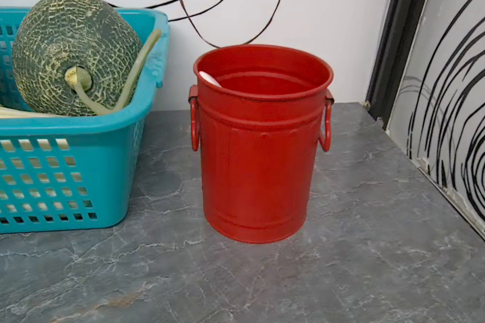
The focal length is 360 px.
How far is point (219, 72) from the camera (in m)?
0.282
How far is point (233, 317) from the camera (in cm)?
23.6
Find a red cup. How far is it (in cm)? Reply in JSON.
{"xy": [260, 148], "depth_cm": 23.7}
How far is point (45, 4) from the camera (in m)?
0.309
